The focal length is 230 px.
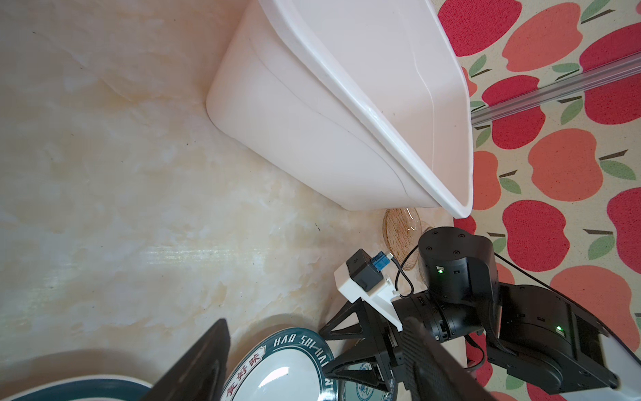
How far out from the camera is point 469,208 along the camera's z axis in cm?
28.9

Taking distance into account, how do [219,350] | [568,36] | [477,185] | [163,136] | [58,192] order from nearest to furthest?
[219,350], [58,192], [163,136], [568,36], [477,185]

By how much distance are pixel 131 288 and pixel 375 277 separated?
0.230 m

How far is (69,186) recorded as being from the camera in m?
0.181

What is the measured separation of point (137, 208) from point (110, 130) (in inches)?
2.70

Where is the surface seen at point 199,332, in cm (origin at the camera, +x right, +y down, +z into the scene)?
(-12.3, 12.4, 23.0)

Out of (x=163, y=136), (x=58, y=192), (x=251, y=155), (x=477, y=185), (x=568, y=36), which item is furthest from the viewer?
(x=477, y=185)

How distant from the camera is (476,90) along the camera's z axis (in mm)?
684

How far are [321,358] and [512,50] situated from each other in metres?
0.748

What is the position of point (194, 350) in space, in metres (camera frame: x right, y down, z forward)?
(-0.041, 0.045, 0.074)

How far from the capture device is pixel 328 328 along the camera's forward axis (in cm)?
31.9

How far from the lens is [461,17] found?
47.7 centimetres

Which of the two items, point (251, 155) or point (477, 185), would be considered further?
point (477, 185)

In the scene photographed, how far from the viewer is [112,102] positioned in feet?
0.673

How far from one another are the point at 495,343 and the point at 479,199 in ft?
2.154

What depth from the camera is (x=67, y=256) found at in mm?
176

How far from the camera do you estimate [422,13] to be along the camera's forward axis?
0.295 metres

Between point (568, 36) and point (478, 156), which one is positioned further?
point (478, 156)

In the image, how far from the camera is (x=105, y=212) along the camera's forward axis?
194 mm

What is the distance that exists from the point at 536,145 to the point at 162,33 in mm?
916

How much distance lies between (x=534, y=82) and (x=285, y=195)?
795mm

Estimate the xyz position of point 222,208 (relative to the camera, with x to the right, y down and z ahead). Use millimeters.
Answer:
(-112, 8, 260)

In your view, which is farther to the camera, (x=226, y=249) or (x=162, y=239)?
(x=226, y=249)
